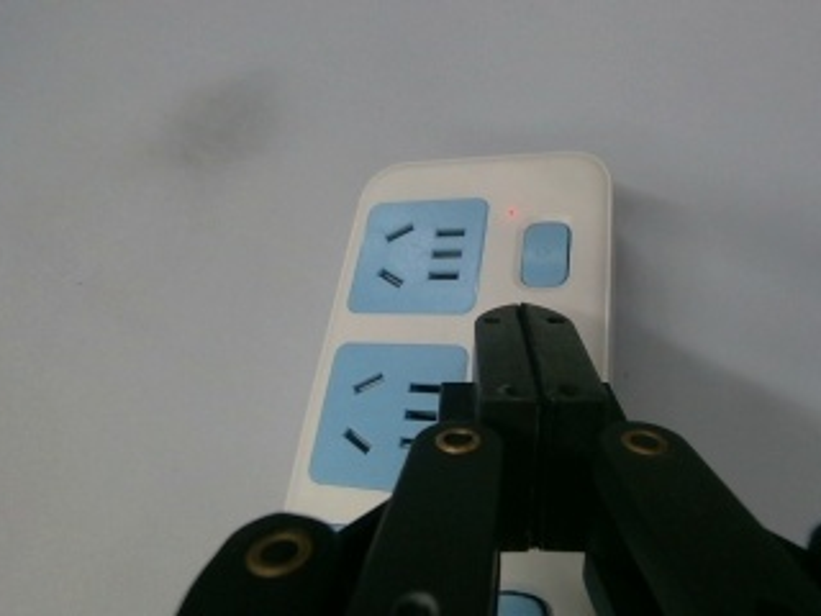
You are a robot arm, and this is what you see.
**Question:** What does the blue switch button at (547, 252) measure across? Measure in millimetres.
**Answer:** 11

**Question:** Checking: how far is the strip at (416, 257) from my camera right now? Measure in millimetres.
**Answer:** 144

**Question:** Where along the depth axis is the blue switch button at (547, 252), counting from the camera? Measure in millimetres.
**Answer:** 135

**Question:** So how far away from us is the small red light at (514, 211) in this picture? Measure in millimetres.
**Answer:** 142

